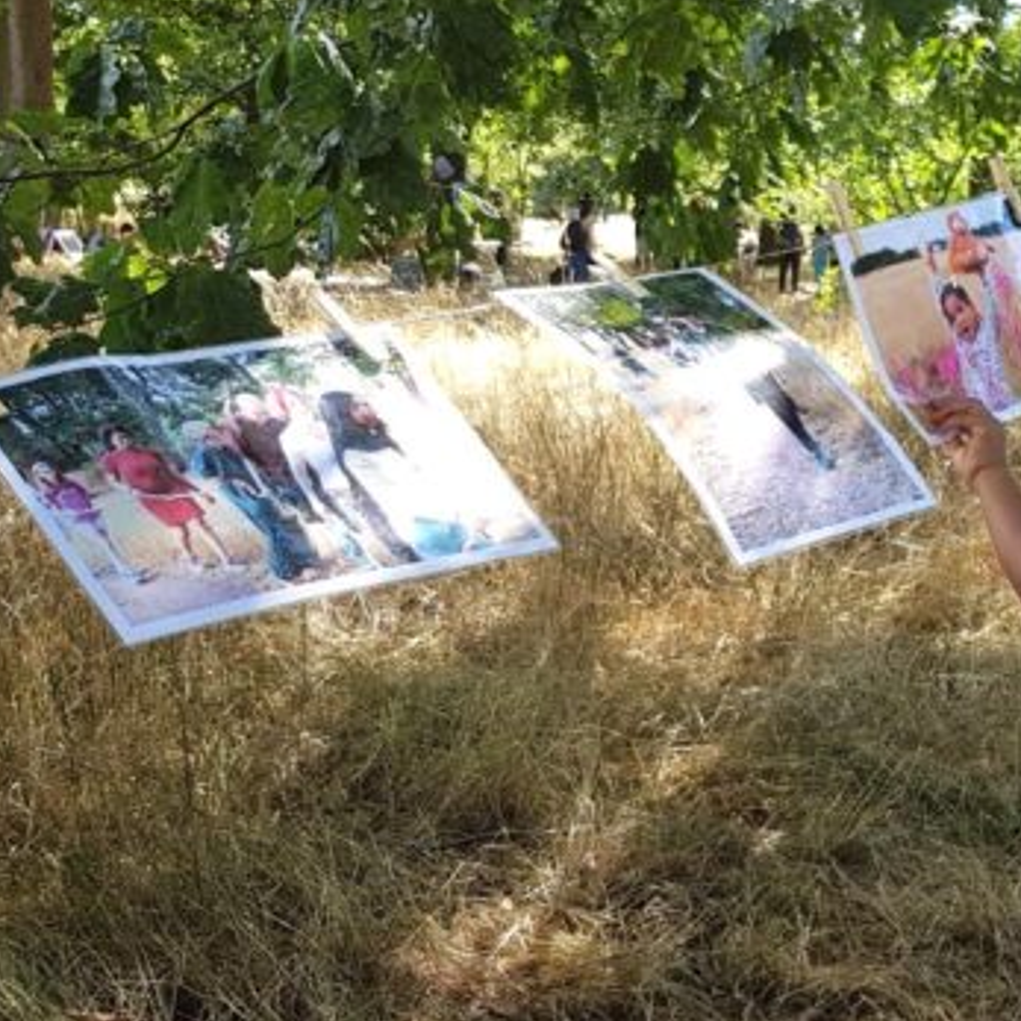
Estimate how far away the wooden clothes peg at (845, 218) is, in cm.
268.8
